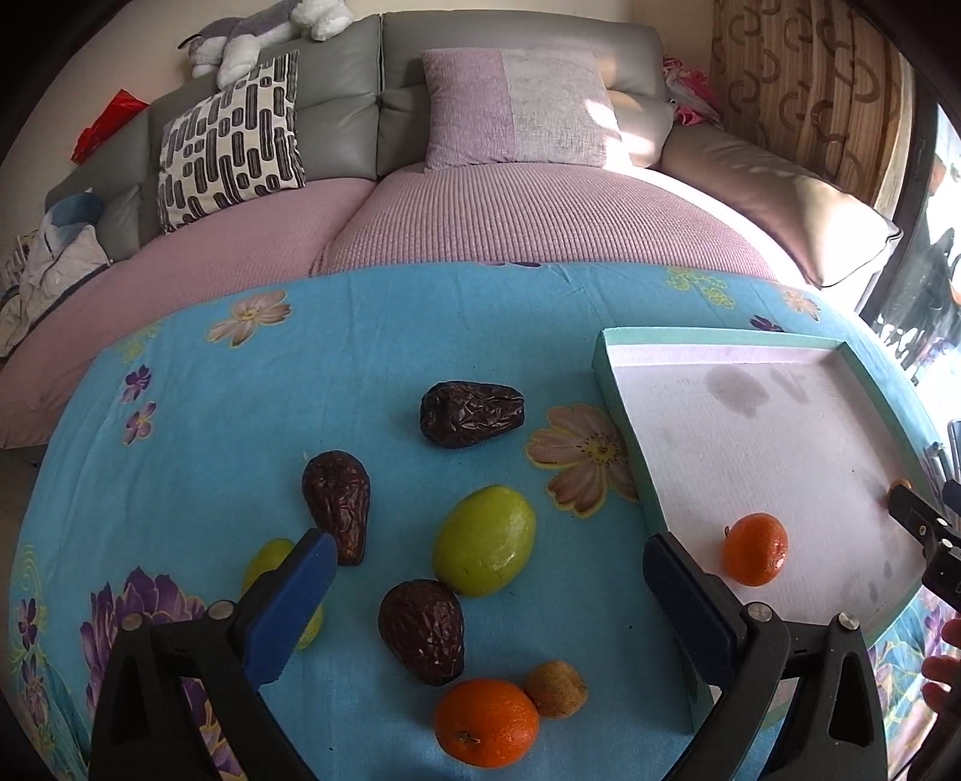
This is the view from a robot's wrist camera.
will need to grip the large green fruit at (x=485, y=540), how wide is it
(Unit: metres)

It's about 0.037 metres across.

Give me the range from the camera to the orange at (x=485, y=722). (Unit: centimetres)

9.5 centimetres or so.

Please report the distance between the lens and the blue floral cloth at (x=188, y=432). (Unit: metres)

0.200 metres, roughly.

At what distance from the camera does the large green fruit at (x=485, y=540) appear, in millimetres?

Depth: 138 millimetres.

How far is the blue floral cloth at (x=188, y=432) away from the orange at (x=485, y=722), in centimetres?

I'd say 25.6 centimetres.

